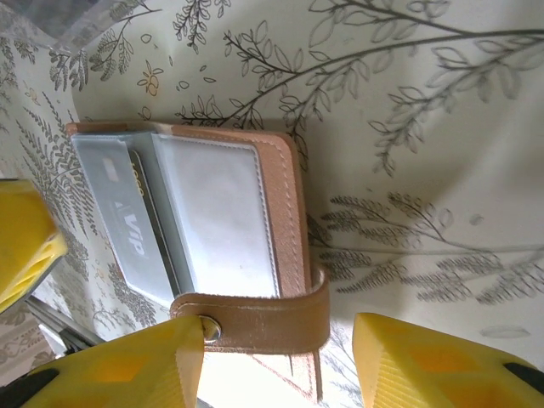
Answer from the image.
[request] please estimate depth for the surface at (x=456, y=27)
(Unit: cm)
[reply] 6.7 cm
[request] Quick sanity check: the surface at (x=237, y=184) more than 30 cm out from the camera?
[reply] Nope
[request] How much farther from the viewer is the surface at (x=146, y=150) than the surface at (x=473, y=300) in cm?
[reply] 4.6 cm
[request] Tell me the distance between the camera and the surface at (x=29, y=323). (Unit: cm)
[reply] 63.2 cm
